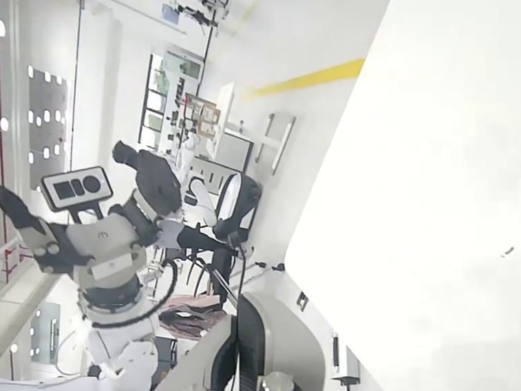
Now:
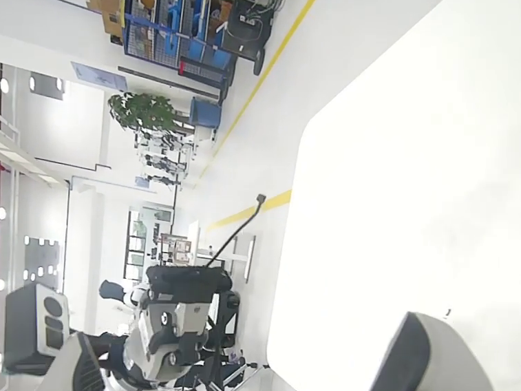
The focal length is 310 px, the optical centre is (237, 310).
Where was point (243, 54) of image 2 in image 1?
out of view
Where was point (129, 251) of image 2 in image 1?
[147, 110]
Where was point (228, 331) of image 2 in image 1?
[243, 225]
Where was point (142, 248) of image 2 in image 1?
[162, 109]
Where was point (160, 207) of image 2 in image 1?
[188, 56]
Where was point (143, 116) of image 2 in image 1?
out of view
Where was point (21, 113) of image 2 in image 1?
out of view
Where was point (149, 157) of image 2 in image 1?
out of view
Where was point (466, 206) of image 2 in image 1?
out of view
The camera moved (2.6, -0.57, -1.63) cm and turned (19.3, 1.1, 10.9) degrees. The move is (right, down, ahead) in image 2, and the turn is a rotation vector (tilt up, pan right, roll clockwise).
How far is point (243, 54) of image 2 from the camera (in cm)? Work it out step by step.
In image 1: out of view, so can't triangulate
Estimated depth ≈ 330.3 cm
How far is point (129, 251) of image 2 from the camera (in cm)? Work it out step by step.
In image 1: (147, 110)
Lens distortion: small
With the camera's turn undone = (147, 110) rotated by (-19.3, -1.1, -10.9) degrees = (130, 252)
Shift in x = 130 - 129 = 1 px, too small to triangulate
Estimated depth ≈ 665.6 cm
